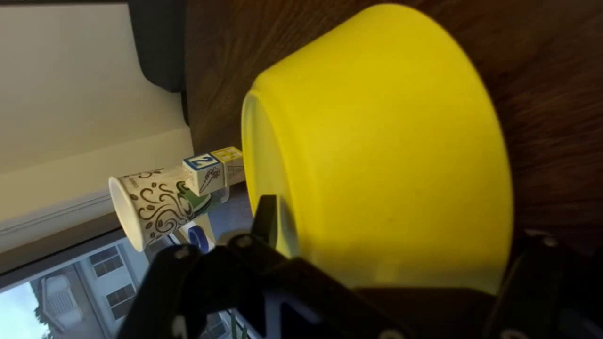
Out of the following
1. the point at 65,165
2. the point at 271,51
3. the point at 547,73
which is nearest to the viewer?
the point at 547,73

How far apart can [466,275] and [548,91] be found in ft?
0.300

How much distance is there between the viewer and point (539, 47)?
5.94 inches

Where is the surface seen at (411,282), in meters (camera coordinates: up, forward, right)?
(-0.041, 0.129, 0.040)

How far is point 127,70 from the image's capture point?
1411 millimetres

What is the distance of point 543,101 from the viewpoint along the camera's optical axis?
0.156m

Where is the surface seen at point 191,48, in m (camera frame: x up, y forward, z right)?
(0.139, 0.390, -0.127)

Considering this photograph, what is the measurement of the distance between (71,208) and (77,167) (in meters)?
0.188

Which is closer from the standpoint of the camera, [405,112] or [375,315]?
[375,315]

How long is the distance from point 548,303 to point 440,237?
0.046m

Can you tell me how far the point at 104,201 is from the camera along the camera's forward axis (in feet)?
4.197

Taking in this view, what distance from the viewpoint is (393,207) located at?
0.124 metres

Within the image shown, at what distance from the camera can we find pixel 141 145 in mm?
1496

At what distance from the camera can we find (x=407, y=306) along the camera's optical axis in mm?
88

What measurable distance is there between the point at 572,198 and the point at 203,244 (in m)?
1.093

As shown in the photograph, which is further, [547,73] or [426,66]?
[547,73]

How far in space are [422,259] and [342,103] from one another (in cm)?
6.5

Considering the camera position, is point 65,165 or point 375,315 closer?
point 375,315

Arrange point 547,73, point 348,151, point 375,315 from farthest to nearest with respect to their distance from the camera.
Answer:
point 547,73 > point 348,151 > point 375,315

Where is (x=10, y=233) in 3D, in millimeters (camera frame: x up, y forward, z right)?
(-199, 1096, -930)

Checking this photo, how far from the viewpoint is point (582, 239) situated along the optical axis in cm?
16.3

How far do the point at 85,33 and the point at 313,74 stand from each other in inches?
56.82

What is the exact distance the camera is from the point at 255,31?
29.5cm
